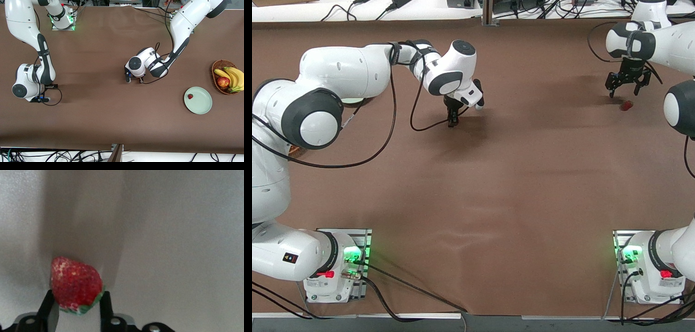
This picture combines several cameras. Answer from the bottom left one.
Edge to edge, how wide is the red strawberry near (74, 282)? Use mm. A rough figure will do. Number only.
33
